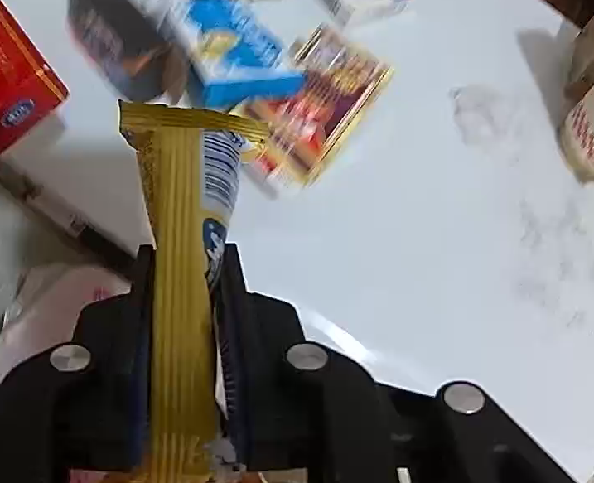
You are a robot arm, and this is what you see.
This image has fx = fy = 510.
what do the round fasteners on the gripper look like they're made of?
shiny metal
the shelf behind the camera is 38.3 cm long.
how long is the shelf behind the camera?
38.3 cm
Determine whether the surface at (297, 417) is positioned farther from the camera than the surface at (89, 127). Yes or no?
no
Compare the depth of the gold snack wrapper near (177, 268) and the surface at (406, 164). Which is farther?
the surface at (406, 164)
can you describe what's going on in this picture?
a black gripper is holding a narrow packet above a glossy white surface. several colourful packages, including red and blue ones, lie further back, and part of the view is blurry. there are also some faint grey smudges on the surface to the right.
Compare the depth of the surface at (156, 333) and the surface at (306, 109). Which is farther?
the surface at (306, 109)
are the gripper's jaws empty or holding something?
holding something
